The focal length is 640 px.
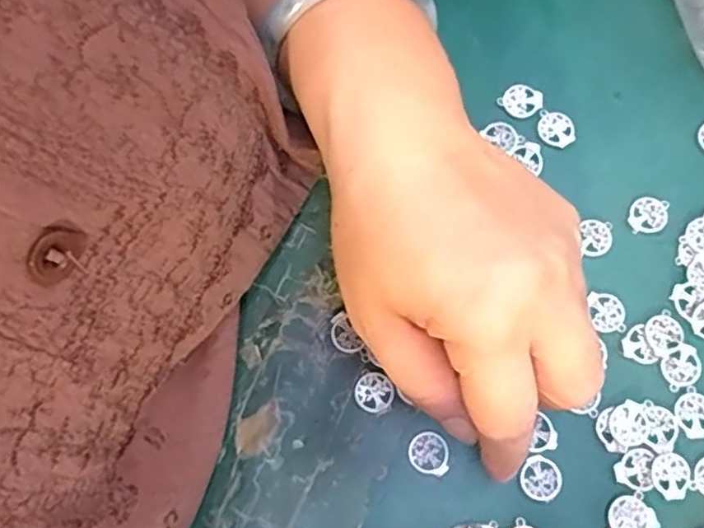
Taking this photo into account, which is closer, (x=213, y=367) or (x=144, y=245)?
(x=144, y=245)

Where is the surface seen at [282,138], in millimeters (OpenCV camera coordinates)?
(-24, -45, 231)

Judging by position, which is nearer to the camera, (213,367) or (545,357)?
(545,357)

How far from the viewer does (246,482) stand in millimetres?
239

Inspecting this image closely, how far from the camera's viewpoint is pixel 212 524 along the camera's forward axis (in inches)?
9.31

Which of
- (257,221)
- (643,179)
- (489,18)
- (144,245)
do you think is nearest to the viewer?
(144,245)

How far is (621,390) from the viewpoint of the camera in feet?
0.779

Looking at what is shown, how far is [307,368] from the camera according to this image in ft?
0.817

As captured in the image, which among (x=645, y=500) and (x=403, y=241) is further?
(x=645, y=500)

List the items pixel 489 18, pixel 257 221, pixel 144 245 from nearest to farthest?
pixel 144 245 < pixel 257 221 < pixel 489 18

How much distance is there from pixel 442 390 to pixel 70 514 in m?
0.112

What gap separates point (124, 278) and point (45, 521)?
0.065 metres

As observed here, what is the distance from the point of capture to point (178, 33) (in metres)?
0.171

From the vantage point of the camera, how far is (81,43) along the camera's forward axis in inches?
5.97

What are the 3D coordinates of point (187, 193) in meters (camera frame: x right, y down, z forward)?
(-0.045, -0.019, 0.180)

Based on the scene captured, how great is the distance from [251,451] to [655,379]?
0.155 meters

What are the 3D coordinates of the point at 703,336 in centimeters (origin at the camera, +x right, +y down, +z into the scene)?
(13.7, 2.8, 24.0)

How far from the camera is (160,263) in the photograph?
0.184 metres

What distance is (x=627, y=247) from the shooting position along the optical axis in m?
0.252

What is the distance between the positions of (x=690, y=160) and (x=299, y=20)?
0.169 meters

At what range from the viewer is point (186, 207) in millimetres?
182

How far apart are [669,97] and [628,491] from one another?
0.162 metres
